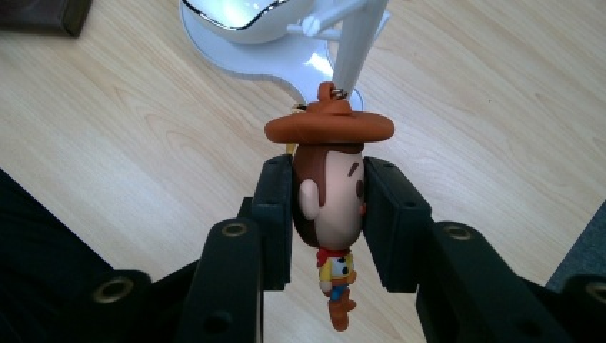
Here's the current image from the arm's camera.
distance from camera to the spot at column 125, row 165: 0.33 m
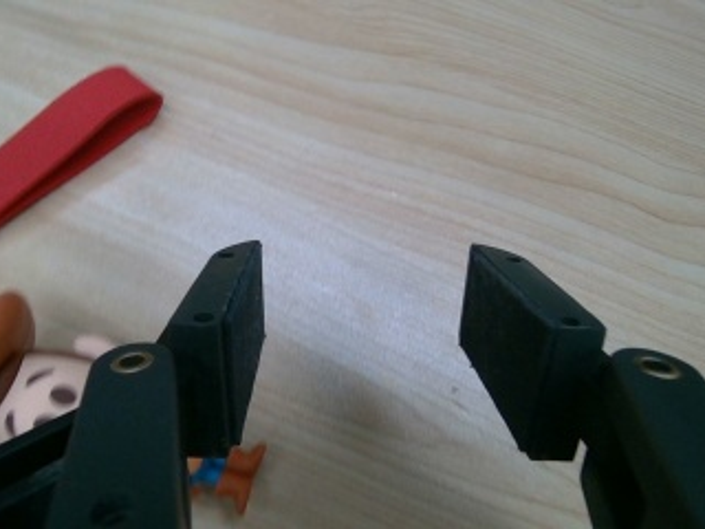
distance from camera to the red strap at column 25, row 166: 0.13 m
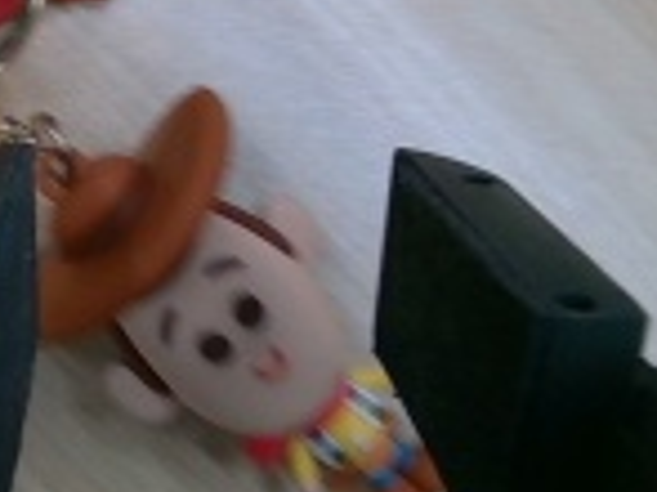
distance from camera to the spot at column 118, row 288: 0.12 m
